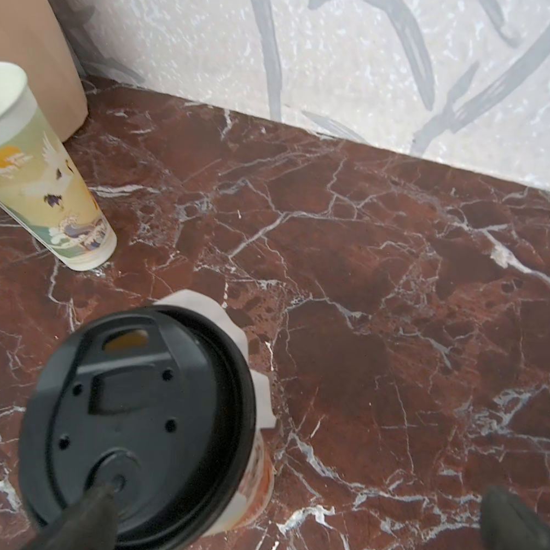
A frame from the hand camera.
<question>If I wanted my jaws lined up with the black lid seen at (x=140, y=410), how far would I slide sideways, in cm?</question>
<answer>My estimate is 5.5 centimeters to the left.</answer>
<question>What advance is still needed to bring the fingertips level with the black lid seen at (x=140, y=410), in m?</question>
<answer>0.036 meters ahead.</answer>
